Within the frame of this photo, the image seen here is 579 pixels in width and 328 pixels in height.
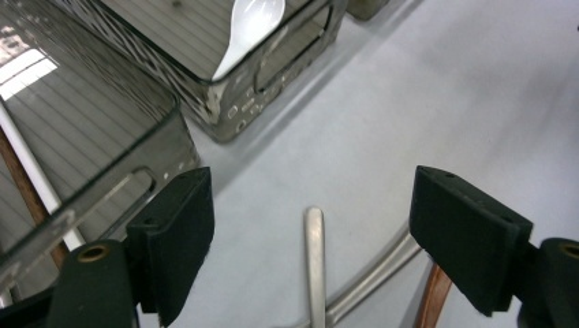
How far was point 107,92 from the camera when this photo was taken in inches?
8.81

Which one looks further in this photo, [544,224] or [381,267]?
[544,224]

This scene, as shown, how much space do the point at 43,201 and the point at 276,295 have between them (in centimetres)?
16.0

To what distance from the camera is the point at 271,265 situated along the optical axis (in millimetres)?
190

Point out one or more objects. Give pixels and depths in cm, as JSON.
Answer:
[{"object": "fork handle", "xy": [314, 260], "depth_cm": 19.2}, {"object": "knife handle", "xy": [374, 272], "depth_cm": 19.4}]

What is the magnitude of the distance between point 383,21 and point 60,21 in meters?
0.256

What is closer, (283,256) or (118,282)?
(118,282)

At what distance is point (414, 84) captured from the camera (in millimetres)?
258

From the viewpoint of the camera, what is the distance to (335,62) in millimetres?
258

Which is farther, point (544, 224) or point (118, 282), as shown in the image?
point (544, 224)

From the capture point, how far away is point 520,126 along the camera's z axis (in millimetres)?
252

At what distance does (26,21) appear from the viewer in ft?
0.788

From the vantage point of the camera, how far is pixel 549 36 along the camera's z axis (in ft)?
0.974

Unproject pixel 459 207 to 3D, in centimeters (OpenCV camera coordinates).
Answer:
(4.5, 1.1, 7.7)

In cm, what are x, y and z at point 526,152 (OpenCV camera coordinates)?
(19.8, -0.9, 24.3)

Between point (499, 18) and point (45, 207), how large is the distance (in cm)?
42.6

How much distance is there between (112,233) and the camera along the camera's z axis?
0.527 feet

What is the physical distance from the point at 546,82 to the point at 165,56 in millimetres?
329
